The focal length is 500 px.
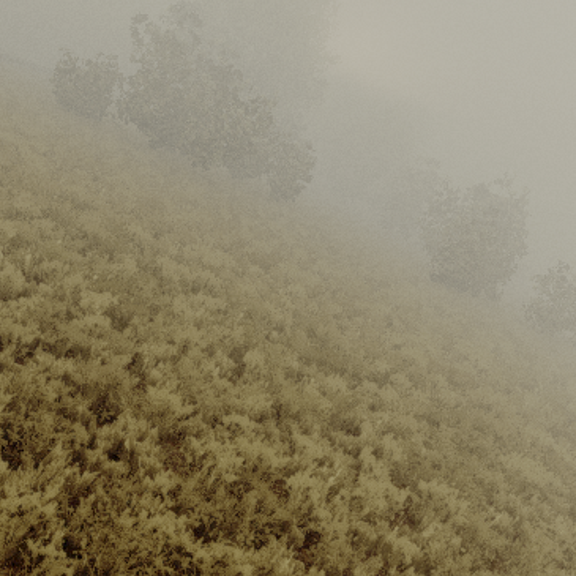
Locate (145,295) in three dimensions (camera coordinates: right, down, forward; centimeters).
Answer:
(-251, 12, 877)

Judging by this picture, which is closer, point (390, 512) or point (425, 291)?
point (390, 512)

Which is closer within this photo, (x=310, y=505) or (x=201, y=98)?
(x=310, y=505)

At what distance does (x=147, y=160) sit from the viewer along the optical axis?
2359cm

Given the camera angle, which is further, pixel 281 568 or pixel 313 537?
pixel 313 537

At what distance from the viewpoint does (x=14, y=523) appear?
12.7 ft

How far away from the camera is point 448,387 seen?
12.0 m

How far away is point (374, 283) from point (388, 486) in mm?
14104

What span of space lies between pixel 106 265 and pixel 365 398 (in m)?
5.19

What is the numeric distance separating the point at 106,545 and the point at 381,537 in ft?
10.8

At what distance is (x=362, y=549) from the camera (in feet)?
18.8

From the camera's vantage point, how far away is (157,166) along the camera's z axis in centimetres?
2321

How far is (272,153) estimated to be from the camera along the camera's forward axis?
31.5 metres

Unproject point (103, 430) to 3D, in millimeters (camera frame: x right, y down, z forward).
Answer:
(-1960, 1488, 5327)

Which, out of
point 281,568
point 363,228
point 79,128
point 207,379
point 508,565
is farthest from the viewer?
point 363,228

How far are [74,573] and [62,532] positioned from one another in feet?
1.03

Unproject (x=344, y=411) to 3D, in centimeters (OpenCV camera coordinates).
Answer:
(87, 190, 805)

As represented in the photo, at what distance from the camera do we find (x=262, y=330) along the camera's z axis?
1020cm

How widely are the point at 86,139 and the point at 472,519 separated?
828 inches

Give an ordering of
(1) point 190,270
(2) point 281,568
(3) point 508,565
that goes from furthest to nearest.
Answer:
(1) point 190,270 → (3) point 508,565 → (2) point 281,568

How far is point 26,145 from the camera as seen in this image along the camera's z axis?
15.0 metres

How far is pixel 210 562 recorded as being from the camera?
4303 millimetres

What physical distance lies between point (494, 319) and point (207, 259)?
16718mm
